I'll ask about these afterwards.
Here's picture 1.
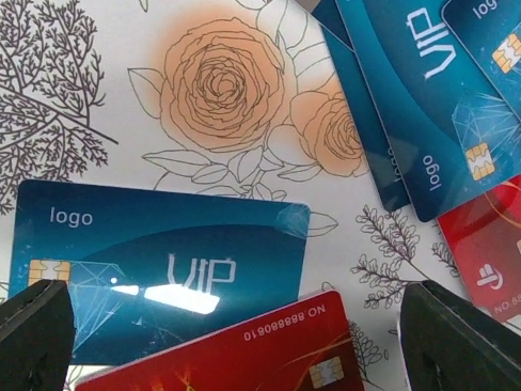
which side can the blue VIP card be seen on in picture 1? left
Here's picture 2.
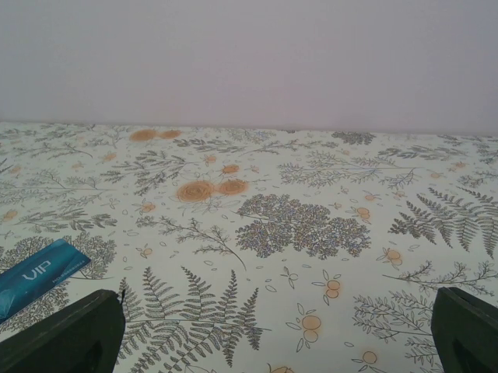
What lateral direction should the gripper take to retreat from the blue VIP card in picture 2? right
